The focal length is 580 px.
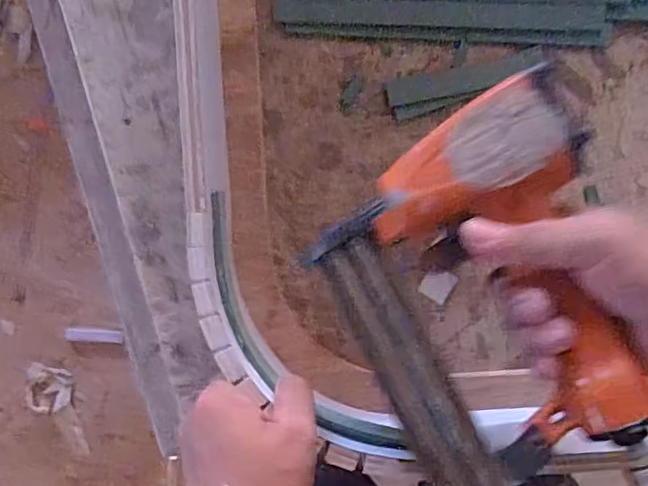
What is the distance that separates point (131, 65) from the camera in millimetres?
450

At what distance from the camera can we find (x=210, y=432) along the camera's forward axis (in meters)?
0.339

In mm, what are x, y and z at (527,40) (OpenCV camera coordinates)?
(156, -155, 446)

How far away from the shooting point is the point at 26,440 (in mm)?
1269

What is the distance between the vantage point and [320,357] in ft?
1.498

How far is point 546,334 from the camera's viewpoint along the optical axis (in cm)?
30.0

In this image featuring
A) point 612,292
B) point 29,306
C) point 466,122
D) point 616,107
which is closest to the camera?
point 612,292

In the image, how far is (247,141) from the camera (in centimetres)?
44.9

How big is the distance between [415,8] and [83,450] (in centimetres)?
123.0

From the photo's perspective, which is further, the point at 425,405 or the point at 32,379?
the point at 32,379

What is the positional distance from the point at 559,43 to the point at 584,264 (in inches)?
9.05

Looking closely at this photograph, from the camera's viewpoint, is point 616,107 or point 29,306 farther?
point 29,306

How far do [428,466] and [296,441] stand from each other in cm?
7.6

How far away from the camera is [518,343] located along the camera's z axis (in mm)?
307

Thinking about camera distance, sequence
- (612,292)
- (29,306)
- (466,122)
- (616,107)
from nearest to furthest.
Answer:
(612,292), (466,122), (616,107), (29,306)

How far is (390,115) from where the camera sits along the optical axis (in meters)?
0.453

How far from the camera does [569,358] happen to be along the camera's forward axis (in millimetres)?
301

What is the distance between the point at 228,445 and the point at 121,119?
263 millimetres

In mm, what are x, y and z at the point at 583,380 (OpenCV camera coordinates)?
(137, 72, 301)

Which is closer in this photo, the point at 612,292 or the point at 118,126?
the point at 612,292

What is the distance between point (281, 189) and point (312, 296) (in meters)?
0.088

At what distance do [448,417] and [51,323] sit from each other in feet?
3.752

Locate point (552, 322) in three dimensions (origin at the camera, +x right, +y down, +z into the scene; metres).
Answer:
(0.119, 0.042, 0.298)
